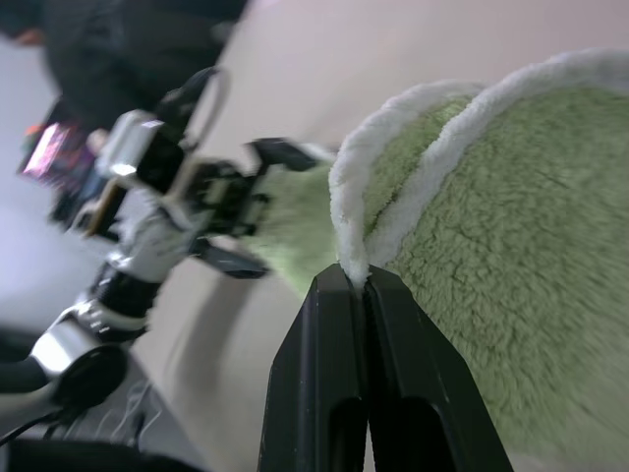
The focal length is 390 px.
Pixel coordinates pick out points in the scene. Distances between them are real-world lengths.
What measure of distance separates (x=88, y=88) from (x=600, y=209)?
96.4 centimetres

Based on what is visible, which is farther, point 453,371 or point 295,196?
point 295,196

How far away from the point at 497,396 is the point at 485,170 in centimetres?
6.1

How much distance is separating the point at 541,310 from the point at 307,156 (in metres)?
0.185

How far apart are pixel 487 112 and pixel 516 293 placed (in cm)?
4.9

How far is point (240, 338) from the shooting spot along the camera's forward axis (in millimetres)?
323

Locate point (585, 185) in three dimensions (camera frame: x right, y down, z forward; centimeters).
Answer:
(7.6, -1.4, 10.6)

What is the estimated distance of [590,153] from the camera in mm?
104

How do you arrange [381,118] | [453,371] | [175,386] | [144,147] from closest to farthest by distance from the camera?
1. [453,371]
2. [381,118]
3. [144,147]
4. [175,386]

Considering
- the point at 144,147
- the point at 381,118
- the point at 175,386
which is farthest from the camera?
the point at 175,386

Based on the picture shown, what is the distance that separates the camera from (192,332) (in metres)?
0.381

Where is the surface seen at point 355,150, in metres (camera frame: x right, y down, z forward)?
(0.010, -0.020, 0.089)

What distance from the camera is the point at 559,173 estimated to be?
0.348ft

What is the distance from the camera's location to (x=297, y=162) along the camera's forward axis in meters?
0.265

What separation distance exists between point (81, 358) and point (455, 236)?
12.82 inches

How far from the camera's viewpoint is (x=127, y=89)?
0.835m

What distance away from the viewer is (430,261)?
0.103 metres

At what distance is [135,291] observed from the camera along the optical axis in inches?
12.72

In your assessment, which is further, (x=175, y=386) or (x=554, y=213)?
(x=175, y=386)

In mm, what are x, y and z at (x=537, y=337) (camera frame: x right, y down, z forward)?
(62, 28, 104)

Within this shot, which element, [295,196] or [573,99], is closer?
[573,99]

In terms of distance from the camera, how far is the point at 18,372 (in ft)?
1.002
